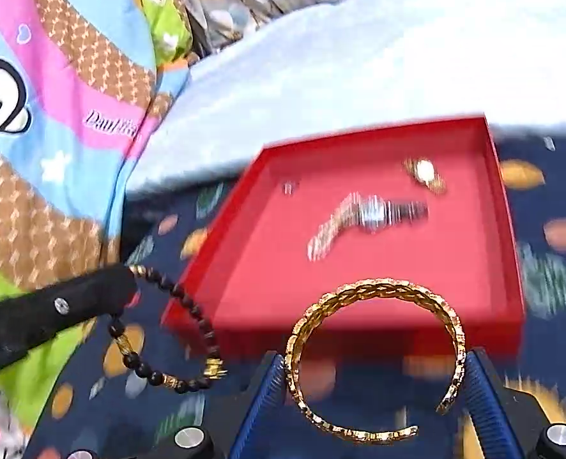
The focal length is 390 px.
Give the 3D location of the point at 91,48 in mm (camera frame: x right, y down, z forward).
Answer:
(-419, -372, 695)

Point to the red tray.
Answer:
(508,242)

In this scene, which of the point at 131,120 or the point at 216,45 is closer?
the point at 131,120

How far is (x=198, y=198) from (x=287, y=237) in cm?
18.9

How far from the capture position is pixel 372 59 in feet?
1.94

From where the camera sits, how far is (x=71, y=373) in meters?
0.36

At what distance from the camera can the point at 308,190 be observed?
422 mm

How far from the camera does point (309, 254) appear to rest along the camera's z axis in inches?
13.47

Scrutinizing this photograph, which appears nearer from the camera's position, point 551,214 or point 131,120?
point 551,214

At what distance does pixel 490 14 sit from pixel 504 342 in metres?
0.76

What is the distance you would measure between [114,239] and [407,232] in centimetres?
39.9

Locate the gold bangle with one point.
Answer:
(377, 361)

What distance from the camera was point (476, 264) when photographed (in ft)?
0.87

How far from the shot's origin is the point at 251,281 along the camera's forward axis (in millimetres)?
346

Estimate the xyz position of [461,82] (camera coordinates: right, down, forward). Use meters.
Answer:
(0.214, -0.192, 0.438)

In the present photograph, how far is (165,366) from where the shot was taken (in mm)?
312

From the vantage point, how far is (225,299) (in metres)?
0.34

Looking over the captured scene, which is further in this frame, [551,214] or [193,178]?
[193,178]

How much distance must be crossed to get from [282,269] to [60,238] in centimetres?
36.4
